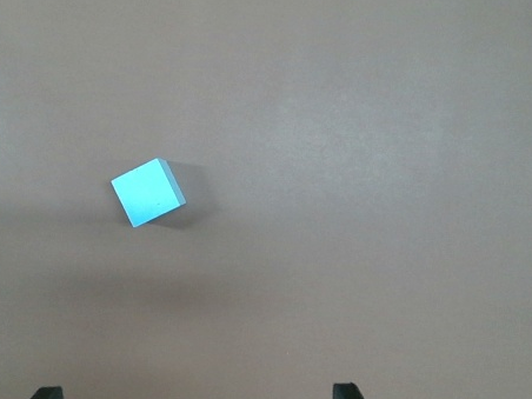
(1) The loose blue block near 147,193 is on the left or the right of the end effector?
a: right
b: left
Solution: b
(2) Please tell me how far I should go up or down in the gripper frame to center on the loose blue block near 147,193.
a: 0.054 meters down
b: 0.054 meters up
Solution: b
(3) fingertips to the loose blue block near 147,193, forward component along the tool axis only?
a: 0.231 meters
b: 0.352 meters
c: 0.538 meters
Solution: b
